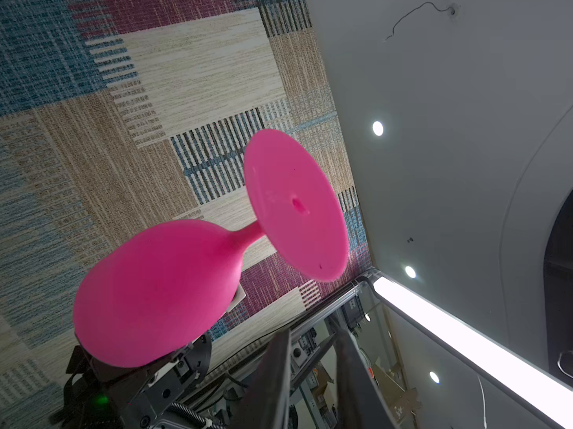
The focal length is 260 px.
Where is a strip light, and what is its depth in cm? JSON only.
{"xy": [553, 398], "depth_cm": 46.0}
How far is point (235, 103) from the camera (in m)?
0.639
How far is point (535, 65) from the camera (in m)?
1.204
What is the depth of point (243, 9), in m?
0.620
